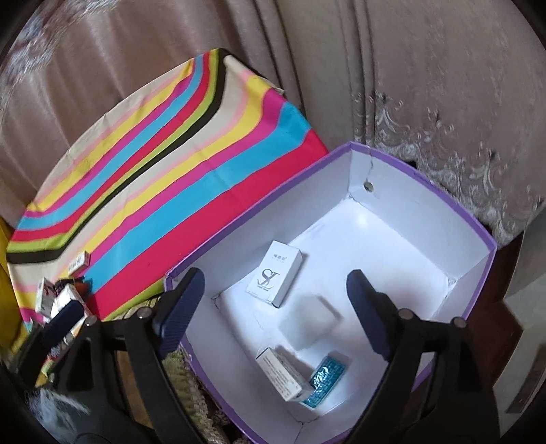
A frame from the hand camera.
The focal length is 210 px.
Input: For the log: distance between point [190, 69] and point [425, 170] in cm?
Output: ~100.4 centimeters
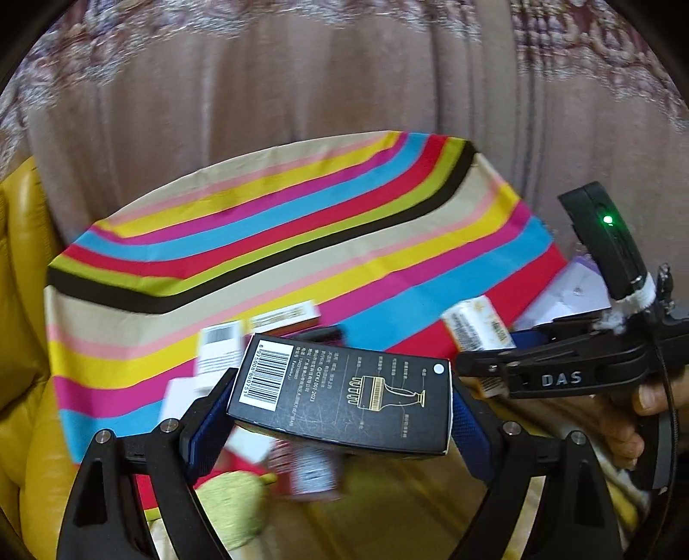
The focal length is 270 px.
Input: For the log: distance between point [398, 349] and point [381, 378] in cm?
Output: ~19.3 centimeters
